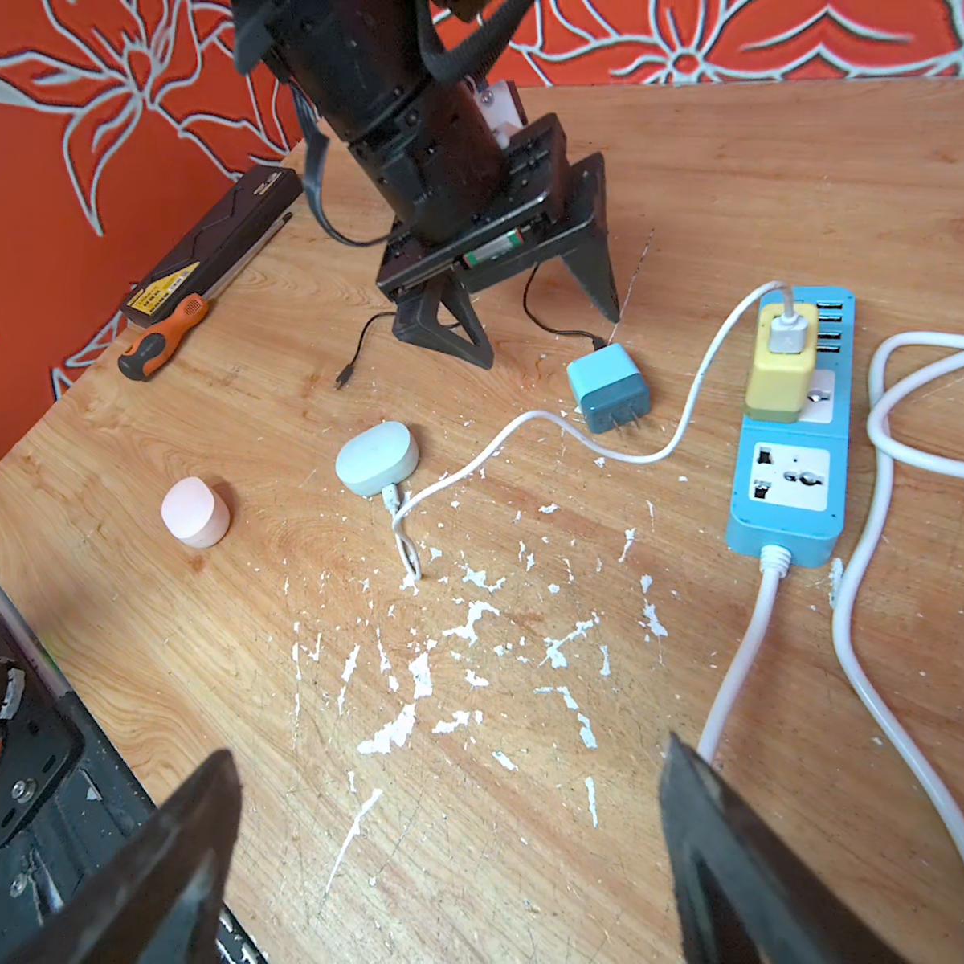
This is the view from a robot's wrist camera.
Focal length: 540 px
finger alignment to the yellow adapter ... right by 6.3 inches, then up by 0.4 inches
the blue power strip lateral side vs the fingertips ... right
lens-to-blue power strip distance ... 11.1 inches
